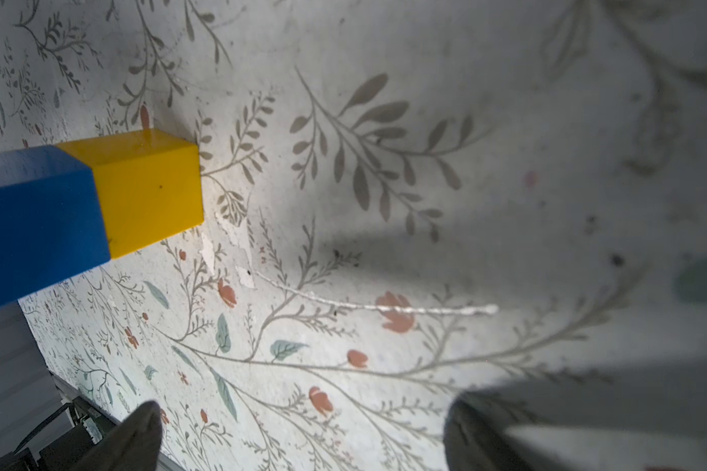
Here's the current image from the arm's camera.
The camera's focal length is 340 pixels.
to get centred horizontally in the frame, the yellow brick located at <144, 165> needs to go right.
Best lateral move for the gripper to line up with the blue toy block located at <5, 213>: left.
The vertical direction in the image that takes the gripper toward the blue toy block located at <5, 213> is up.
